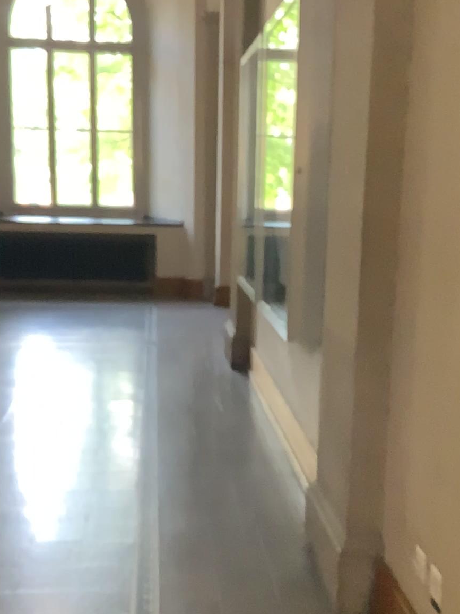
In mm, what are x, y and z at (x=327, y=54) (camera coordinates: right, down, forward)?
(363, -941, 3228)

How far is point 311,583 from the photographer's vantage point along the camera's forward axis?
9.83 feet

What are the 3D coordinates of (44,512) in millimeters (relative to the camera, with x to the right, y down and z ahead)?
(-774, 856, 3553)

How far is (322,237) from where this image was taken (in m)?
3.28

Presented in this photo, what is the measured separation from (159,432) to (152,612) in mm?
1951

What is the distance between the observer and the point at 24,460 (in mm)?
4195

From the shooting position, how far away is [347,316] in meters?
2.72

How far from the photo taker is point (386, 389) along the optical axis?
2659mm

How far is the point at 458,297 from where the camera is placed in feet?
6.93

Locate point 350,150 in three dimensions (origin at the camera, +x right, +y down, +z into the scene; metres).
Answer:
(0.39, -0.50, 2.74)

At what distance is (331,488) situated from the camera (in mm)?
2889

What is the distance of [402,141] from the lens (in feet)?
8.23

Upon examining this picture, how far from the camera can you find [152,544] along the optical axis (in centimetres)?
327
